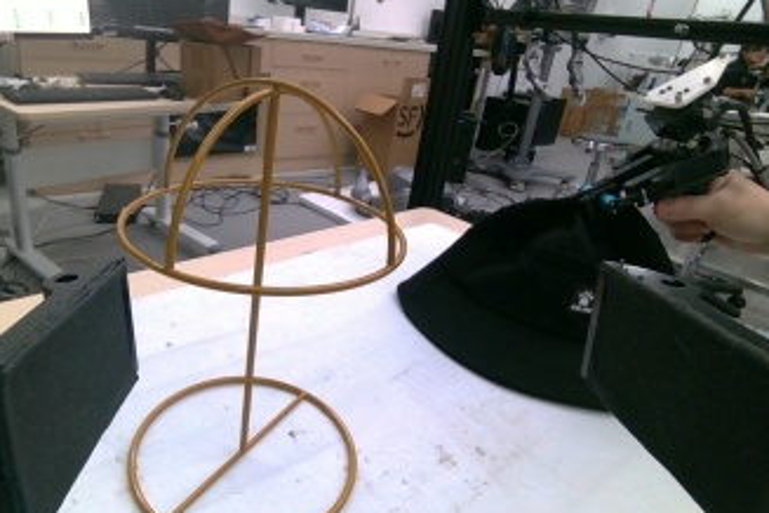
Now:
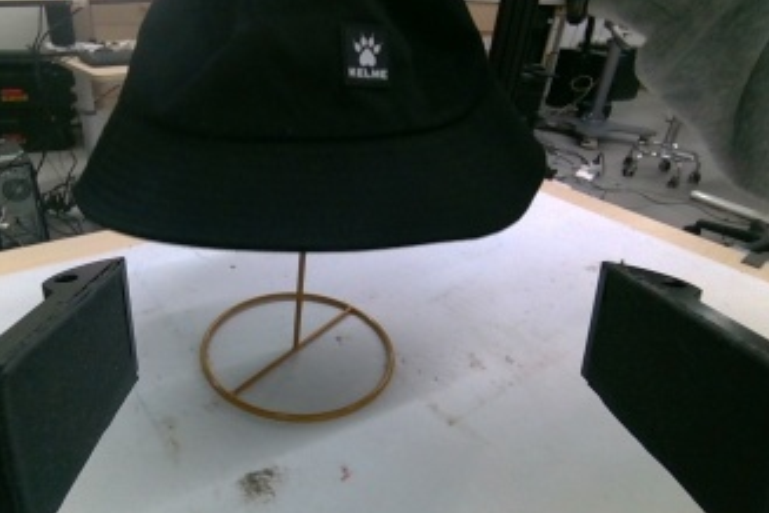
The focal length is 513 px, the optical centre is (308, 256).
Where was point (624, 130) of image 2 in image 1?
[547, 174]
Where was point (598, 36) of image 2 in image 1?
[520, 86]
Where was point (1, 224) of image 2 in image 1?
out of view
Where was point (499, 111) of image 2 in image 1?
moved
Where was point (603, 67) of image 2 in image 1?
[526, 115]
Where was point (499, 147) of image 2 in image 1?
moved
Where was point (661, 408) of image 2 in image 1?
on the gripper
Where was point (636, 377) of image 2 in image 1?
on the gripper
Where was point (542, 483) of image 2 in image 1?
out of view
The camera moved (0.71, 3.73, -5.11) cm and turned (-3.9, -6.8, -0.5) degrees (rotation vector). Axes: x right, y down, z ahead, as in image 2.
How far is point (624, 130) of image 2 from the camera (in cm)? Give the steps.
Match in image 1: (547, 174)
Lens distortion: small
Without the rotation = (547, 174) rotated by (3.9, 6.8, 0.5) degrees = (631, 133)
Parallax in x = 631 − 624 = 7 px, too small to triangulate
Estimated depth ≈ 327.2 cm
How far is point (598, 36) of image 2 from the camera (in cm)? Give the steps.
Match in image 1: (520, 86)
Lens distortion: small
Without the rotation = (520, 86) rotated by (3.9, 6.8, 0.5) degrees = (604, 37)
Parallax in x = 604 − 598 = 6 px, too small to triangulate
Estimated depth ≈ 347.1 cm
